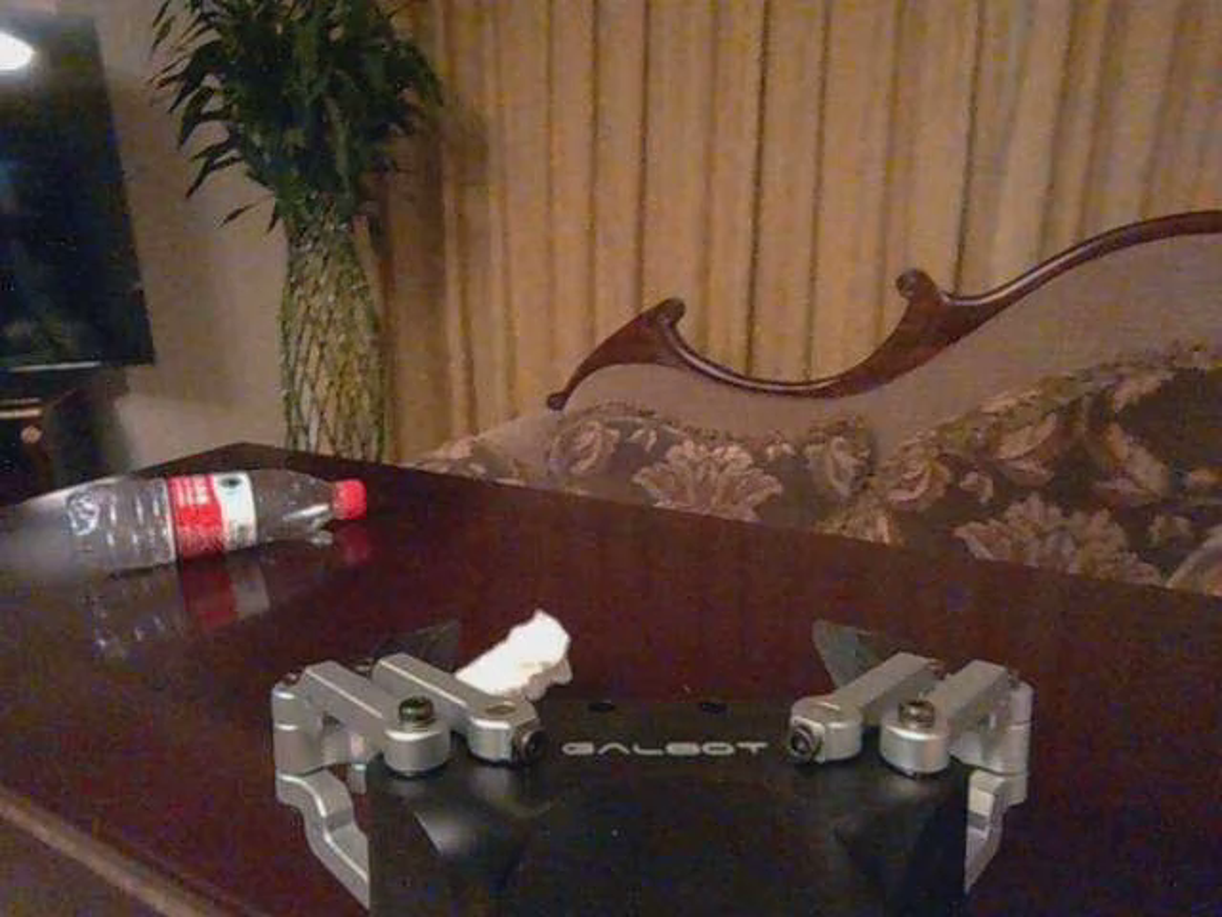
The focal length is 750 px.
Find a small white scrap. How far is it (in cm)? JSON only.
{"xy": [527, 660], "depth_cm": 34.9}
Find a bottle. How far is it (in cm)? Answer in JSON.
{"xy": [128, 524], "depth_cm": 52.5}
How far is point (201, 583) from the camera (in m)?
0.525
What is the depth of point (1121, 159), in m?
1.789
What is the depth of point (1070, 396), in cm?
129.5
